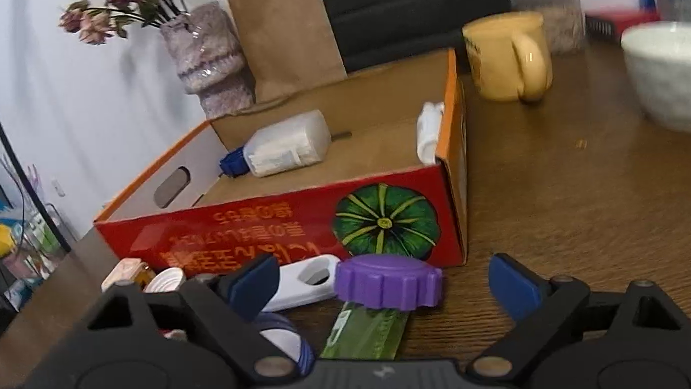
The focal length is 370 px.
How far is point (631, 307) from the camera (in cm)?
7.0
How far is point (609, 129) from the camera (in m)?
0.274
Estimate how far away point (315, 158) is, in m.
0.381
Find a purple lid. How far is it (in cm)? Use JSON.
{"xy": [377, 281], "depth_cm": 16.0}
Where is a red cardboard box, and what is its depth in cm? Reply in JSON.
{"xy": [371, 198], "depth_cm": 18.8}
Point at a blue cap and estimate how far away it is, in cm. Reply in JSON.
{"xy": [233, 164], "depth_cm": 42.3}
